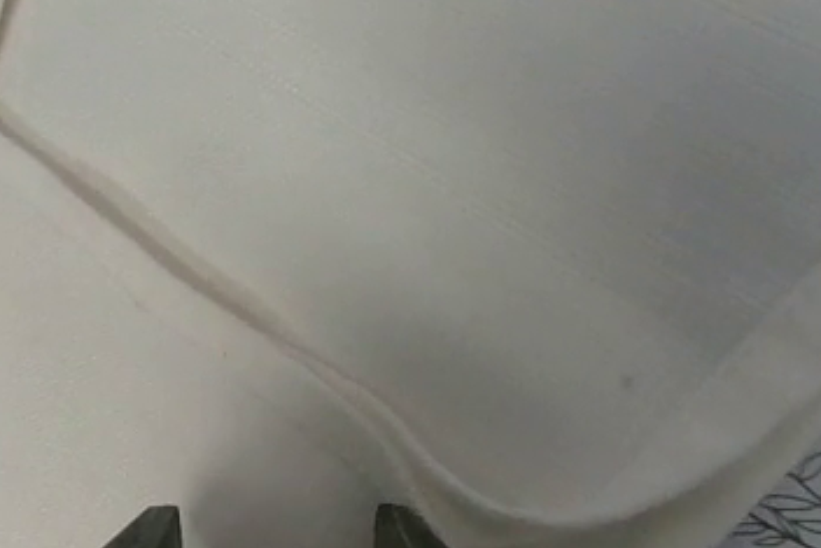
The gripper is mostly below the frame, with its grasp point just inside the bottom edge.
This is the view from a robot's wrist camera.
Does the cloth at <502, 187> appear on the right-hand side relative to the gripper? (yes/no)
yes
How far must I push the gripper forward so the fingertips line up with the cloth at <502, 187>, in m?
0.030 metres
